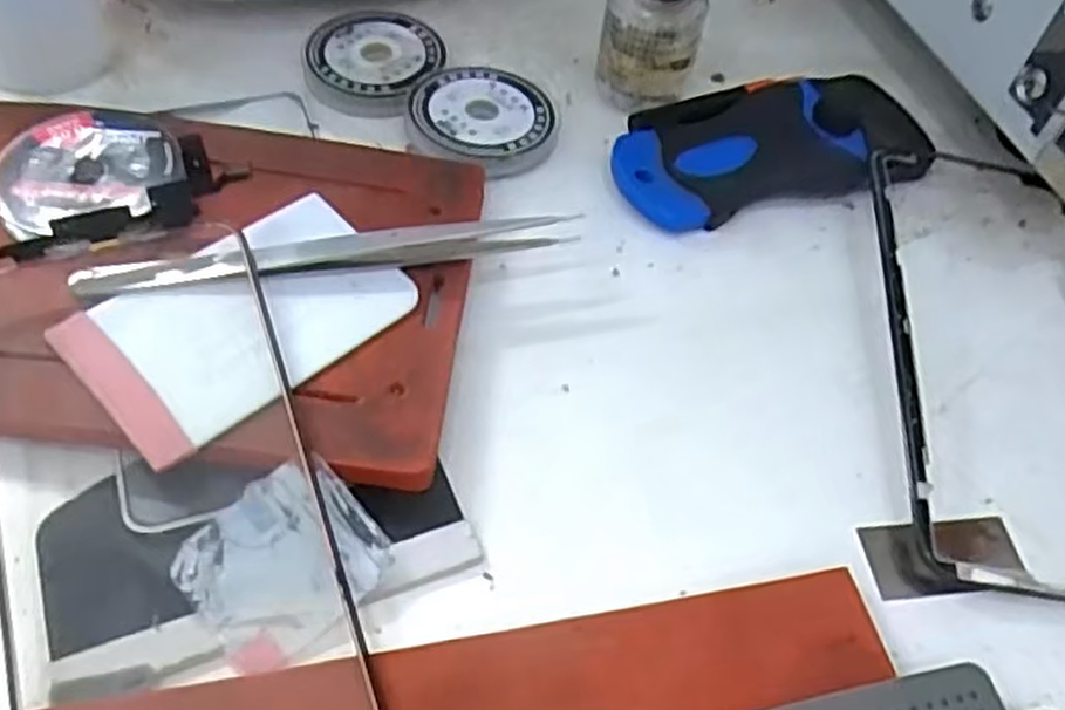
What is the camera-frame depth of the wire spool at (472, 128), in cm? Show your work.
Edges: (405, 121), (558, 121)
Actual size across the line of sight ~ 4.9 cm
Apparent size = 558 - 405 = 153 px
Focal length ~ 910 px
Distance = focal length * actual size / apparent size = 910 * 4.9 / 153 = 29.1 cm
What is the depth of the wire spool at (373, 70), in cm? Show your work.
Edges: (302, 61), (446, 61)
Actual size across the line of sight ~ 4.8 cm
Apparent size = 446 - 302 = 144 px
Distance = focal length * actual size / apparent size = 910 * 4.8 / 144 = 30.3 cm
